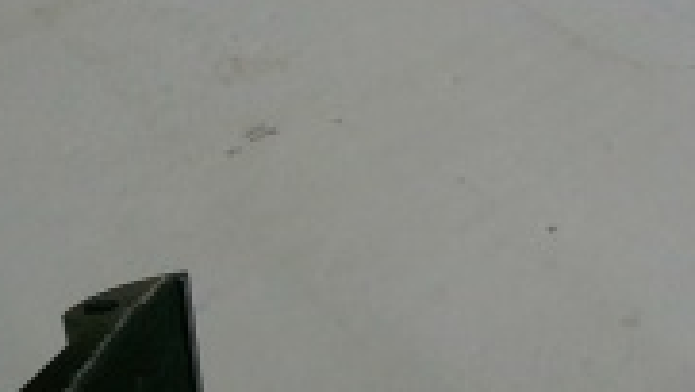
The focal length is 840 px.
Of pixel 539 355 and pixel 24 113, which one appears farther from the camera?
pixel 24 113

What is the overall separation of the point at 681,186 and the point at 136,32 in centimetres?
17.0

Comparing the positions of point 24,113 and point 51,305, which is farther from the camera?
point 24,113

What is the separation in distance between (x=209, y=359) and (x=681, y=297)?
10.4 cm

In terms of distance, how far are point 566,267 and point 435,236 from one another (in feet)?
0.104

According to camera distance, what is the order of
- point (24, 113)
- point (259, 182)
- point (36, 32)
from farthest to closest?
1. point (36, 32)
2. point (24, 113)
3. point (259, 182)

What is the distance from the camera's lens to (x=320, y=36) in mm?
265

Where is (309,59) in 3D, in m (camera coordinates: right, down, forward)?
(-0.010, -0.040, 0.256)

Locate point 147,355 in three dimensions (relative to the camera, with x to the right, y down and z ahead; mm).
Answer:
(-21, 17, 90)

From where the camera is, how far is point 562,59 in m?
0.249

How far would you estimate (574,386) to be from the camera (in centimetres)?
16.4

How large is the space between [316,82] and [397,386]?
10.8 centimetres

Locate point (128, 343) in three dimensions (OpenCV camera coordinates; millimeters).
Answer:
(-22, 15, 86)

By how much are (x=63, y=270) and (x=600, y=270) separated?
124 mm

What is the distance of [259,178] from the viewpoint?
218mm

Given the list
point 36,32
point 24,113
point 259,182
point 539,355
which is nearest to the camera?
point 539,355

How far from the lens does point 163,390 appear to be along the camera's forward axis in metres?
0.092

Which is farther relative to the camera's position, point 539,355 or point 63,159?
point 63,159

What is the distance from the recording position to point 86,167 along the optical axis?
226 mm

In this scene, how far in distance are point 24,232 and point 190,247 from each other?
4.1 cm

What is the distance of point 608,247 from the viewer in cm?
19.2

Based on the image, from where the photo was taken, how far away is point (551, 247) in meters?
0.193

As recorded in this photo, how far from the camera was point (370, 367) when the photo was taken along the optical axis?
0.564 ft
